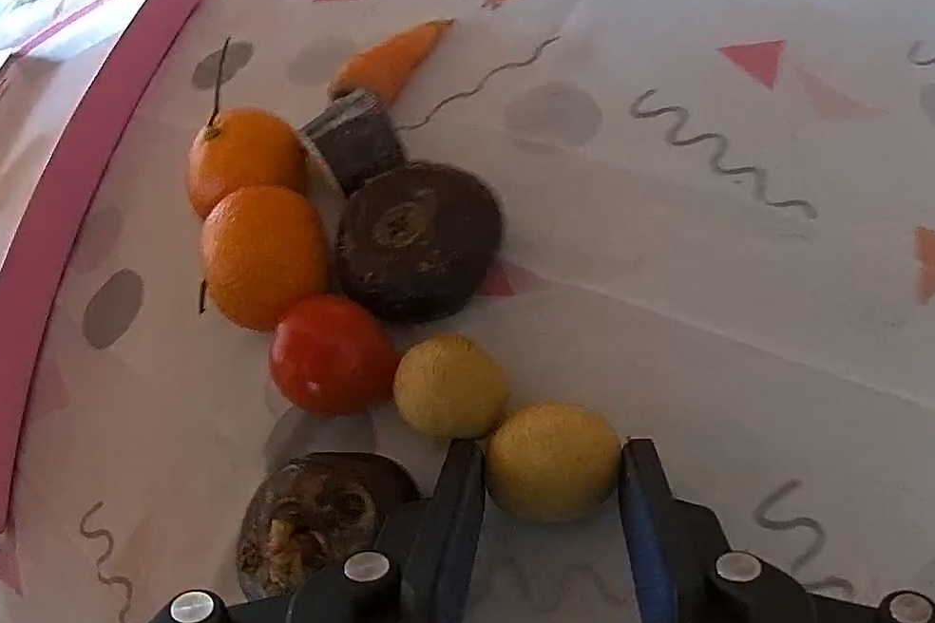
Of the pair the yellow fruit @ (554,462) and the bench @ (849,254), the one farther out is the bench.
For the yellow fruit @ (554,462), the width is 2.7 cm.
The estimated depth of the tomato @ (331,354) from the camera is 12.7 cm.
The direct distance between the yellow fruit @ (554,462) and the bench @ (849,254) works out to 10.1 cm.
